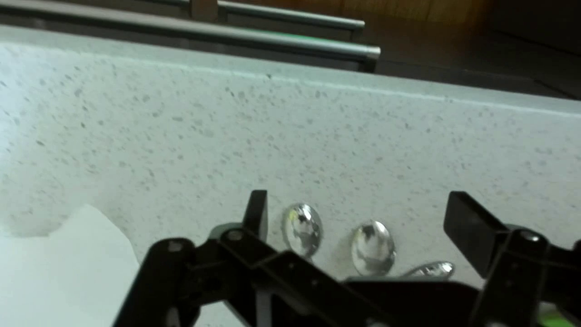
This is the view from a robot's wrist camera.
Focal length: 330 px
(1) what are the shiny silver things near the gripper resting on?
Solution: the speckled white counter
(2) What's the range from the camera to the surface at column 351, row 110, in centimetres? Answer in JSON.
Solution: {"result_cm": 20.0}
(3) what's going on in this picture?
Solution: a black gripper is over a white speckled counter with some shiny silver spoons on it, and there are dark drawers with metal handles at the top.
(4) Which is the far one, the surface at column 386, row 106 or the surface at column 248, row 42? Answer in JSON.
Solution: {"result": "surface at column 248, row 42"}
